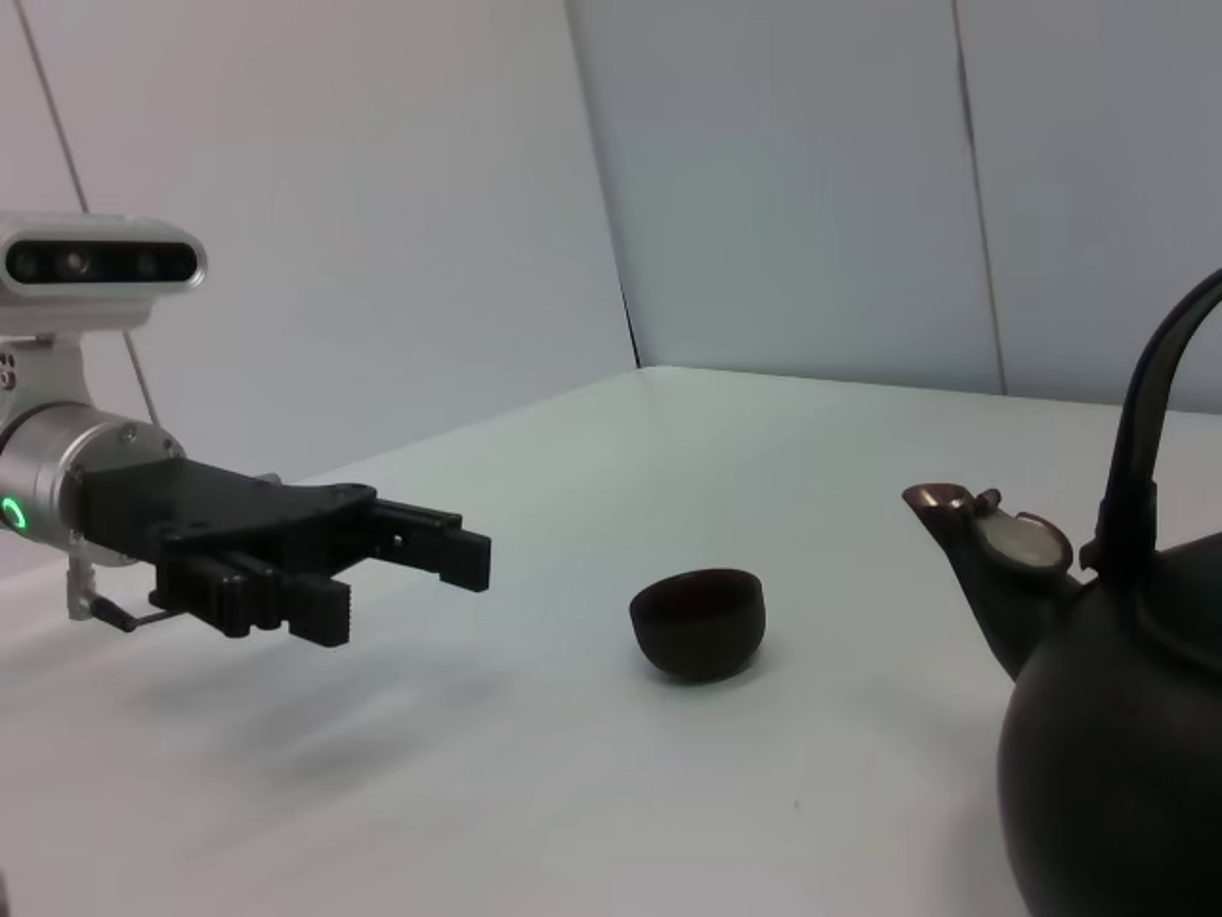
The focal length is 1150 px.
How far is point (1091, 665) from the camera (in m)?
0.225
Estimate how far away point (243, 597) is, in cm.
37.2
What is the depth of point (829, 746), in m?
0.373
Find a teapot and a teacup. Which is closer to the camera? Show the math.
Teapot: at (1117, 767), depth ~ 20.6 cm
Teacup: at (697, 619), depth ~ 42.3 cm
Comparison: 20.6 < 42.3
Answer: teapot
